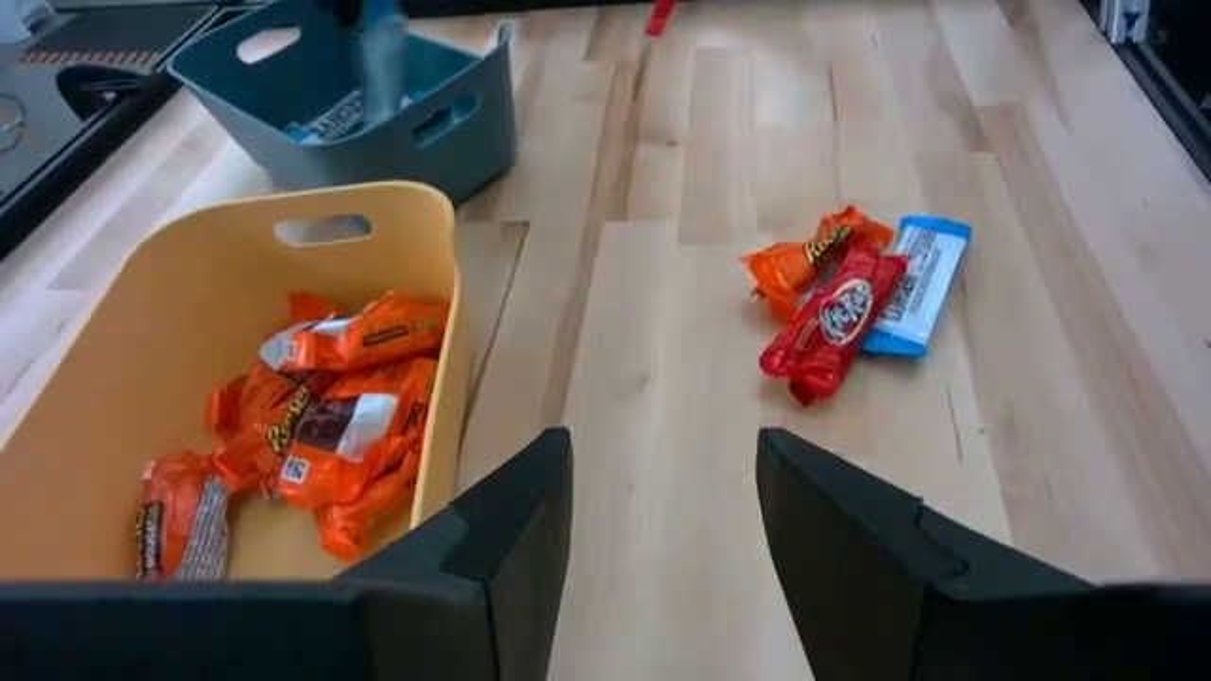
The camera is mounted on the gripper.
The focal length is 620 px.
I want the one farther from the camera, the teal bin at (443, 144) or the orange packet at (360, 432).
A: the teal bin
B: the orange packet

A

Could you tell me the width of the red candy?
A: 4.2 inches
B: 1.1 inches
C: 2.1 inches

B

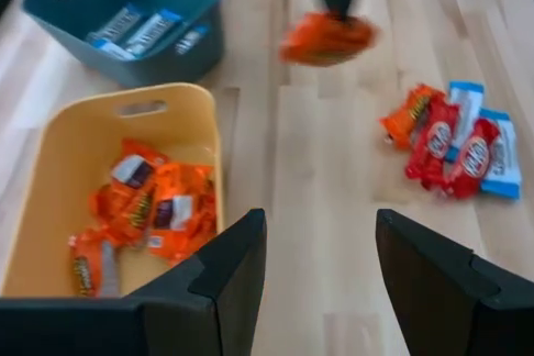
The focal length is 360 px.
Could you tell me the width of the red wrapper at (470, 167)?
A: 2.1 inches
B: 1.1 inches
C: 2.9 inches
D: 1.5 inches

B

